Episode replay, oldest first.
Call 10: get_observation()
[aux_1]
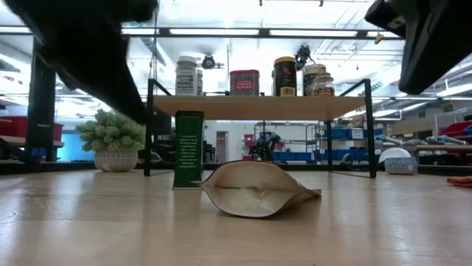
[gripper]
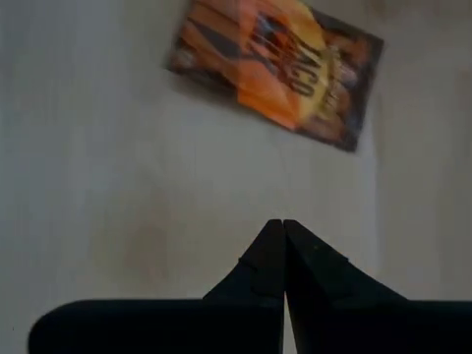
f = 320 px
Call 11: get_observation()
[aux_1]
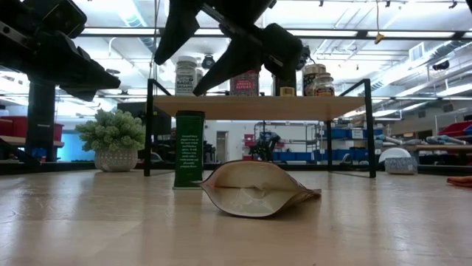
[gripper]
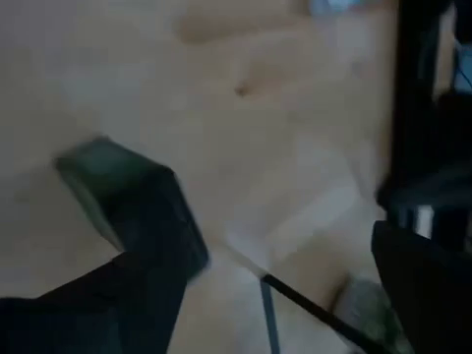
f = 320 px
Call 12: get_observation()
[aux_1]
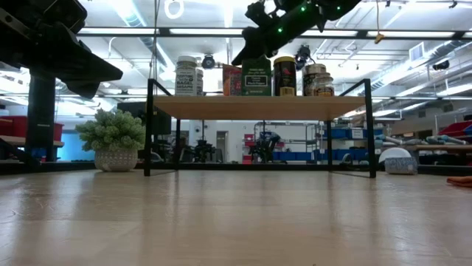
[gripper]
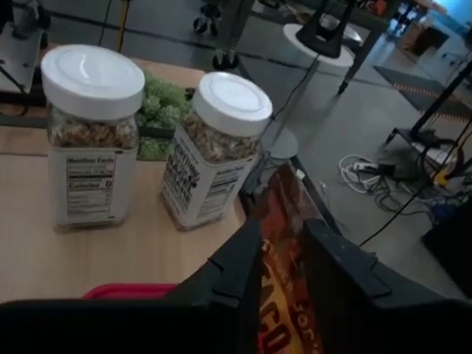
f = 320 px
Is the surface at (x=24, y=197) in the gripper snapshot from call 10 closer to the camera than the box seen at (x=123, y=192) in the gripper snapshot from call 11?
No.
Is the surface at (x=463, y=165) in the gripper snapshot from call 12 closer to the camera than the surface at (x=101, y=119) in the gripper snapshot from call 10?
No.
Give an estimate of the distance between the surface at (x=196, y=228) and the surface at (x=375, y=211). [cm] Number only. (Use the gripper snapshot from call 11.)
37.2
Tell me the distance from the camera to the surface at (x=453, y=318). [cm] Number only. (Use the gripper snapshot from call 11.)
6.7
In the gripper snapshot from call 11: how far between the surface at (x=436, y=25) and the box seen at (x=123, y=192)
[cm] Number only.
41.7
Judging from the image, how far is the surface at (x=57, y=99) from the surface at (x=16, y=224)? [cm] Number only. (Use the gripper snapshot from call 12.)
10.8
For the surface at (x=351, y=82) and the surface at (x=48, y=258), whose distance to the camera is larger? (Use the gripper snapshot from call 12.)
surface at (x=351, y=82)
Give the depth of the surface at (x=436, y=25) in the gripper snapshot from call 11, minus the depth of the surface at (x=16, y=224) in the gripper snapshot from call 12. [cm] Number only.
16.5
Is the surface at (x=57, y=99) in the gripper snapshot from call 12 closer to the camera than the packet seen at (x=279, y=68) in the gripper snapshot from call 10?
Yes.
